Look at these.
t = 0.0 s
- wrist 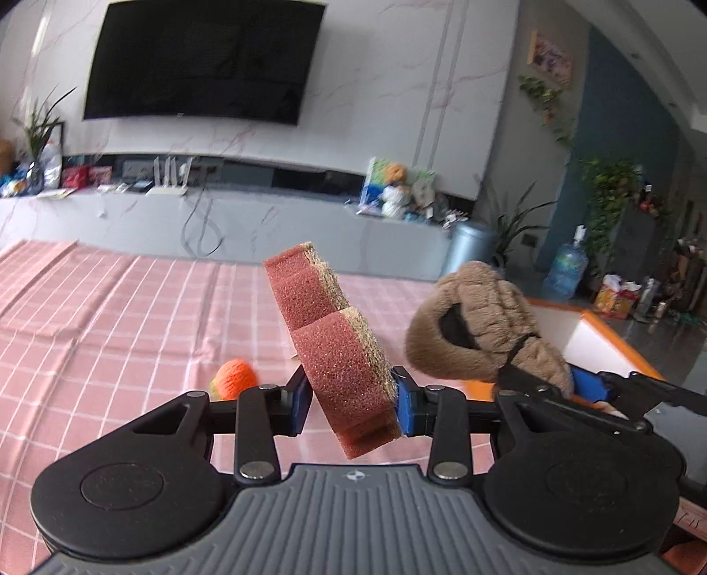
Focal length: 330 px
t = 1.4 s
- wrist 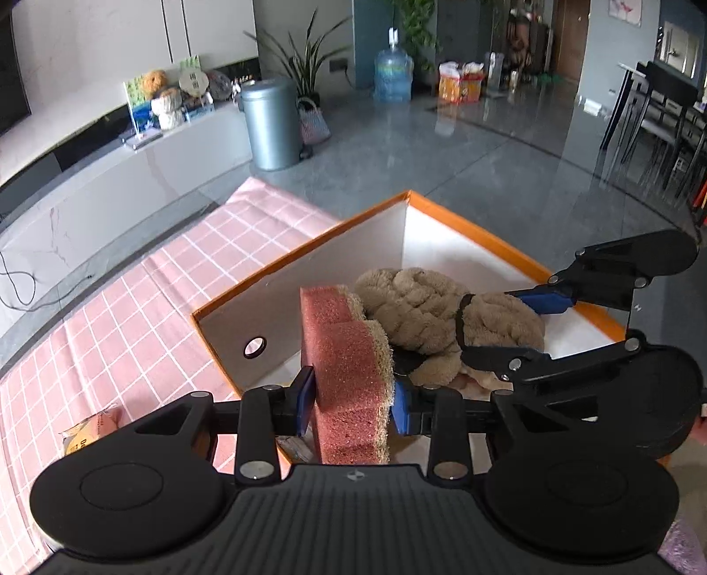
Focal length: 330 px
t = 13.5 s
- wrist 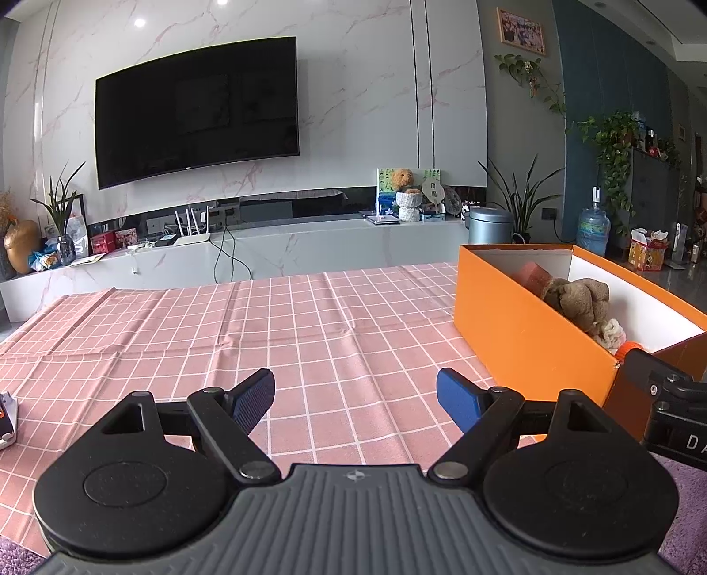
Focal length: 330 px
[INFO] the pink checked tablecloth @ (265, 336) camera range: 0.5 metres
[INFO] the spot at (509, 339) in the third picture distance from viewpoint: 0.3 metres
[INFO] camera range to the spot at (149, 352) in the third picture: 0.4 metres
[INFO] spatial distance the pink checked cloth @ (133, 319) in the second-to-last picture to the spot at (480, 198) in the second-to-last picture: 1.3 metres
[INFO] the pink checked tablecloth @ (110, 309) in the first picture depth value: 0.4 metres
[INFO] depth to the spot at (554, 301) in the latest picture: 0.3 metres
